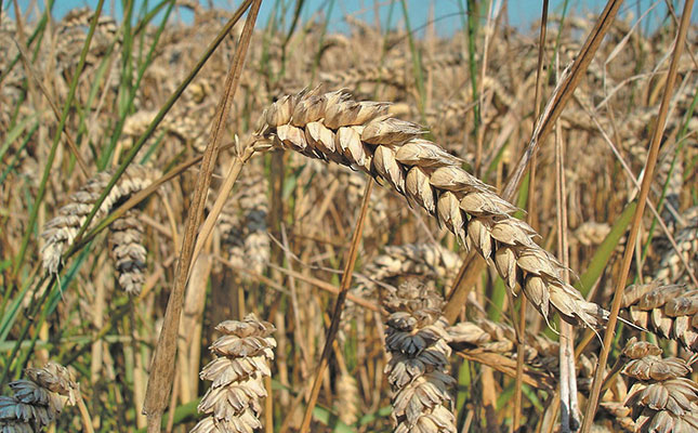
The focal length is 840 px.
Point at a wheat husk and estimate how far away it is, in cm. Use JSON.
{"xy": [425, 188], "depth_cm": 19.6}
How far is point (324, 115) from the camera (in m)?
0.211
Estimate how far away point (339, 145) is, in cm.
20.6
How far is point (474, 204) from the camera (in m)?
0.187
